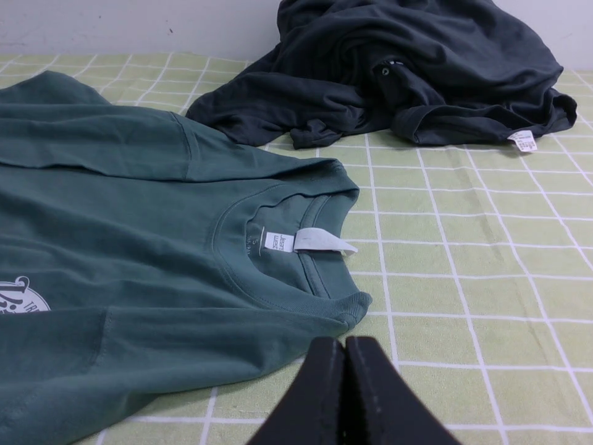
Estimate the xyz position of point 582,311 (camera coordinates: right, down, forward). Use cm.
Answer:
(17.9, 5.6, 34.2)

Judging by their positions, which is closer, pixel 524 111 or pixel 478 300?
pixel 478 300

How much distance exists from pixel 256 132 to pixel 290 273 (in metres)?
0.20

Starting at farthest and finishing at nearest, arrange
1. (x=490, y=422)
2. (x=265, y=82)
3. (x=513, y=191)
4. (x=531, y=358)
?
(x=265, y=82) → (x=513, y=191) → (x=531, y=358) → (x=490, y=422)

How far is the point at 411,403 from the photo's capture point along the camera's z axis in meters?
0.09

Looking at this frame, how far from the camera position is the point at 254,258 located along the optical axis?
38.4 cm

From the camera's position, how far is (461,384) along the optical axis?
0.29m

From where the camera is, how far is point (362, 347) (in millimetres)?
106

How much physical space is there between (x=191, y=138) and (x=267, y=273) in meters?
0.19

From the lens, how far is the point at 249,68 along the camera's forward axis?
1.906ft

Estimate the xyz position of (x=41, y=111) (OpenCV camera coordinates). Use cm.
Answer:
(-22.9, -10.0, 52.2)

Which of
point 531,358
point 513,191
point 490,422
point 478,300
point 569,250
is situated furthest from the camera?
point 513,191

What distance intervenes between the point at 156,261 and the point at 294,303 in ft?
0.34

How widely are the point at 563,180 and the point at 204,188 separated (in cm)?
30.9

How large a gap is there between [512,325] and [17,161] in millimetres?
402

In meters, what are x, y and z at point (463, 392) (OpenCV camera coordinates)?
(0.088, 0.090, 0.290)

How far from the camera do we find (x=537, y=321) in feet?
1.10

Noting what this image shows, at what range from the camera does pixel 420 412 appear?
0.08 meters

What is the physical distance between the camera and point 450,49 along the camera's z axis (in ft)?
1.75

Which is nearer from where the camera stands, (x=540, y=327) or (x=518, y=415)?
(x=518, y=415)

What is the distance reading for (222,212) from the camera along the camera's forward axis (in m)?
0.43

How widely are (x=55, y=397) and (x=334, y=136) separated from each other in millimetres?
344
